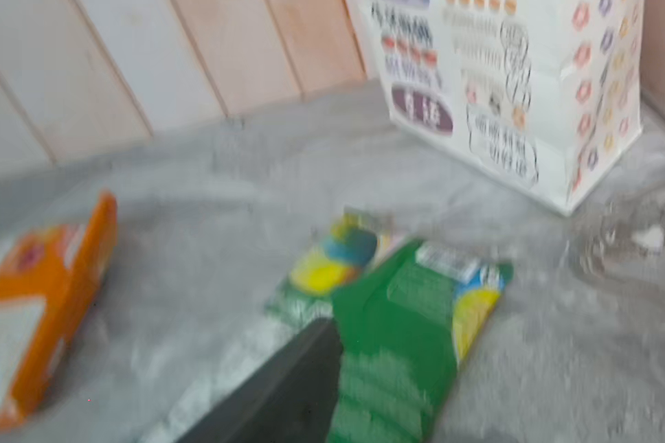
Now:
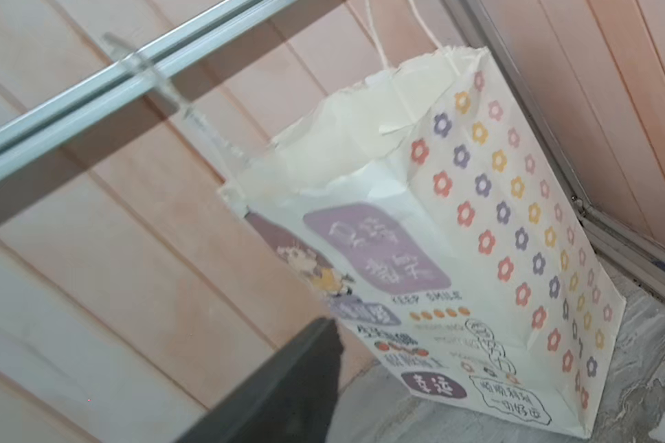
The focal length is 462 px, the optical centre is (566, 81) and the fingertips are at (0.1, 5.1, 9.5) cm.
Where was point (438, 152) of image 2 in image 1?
out of view
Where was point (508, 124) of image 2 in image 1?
out of view
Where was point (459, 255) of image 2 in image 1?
out of view
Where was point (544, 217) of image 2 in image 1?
out of view
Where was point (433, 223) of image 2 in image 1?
out of view
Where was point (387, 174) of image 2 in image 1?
out of view
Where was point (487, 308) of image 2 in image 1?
[542, 4]
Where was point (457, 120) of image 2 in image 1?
out of view
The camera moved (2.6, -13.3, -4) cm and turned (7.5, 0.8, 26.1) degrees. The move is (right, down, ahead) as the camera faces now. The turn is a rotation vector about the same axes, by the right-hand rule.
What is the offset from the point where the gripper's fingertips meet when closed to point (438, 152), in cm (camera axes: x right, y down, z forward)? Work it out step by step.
Same point in image 1: out of view, so can't triangulate
Depth by eye ≈ 27.6 cm
Right of the camera ≈ -7.7 cm
Down from the camera ≈ 4.0 cm
From the fingertips = (right, down, depth) - fingertips = (-7.7, 4.0, 27.6) - (0.1, 5.1, 9.5) = (-7.8, -1.1, 18.1) cm
Between the fingers? no
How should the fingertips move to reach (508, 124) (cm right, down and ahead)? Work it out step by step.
Same point in image 1: out of view, so can't triangulate
Depth by eye ≈ 32.9 cm
Right of the camera ≈ -4.2 cm
Down from the camera ≈ 2.9 cm
From the fingertips = (right, down, depth) - fingertips = (-4.2, 2.9, 32.9) - (0.1, 5.1, 9.5) = (-4.3, -2.2, 23.4) cm
Between the fingers? no
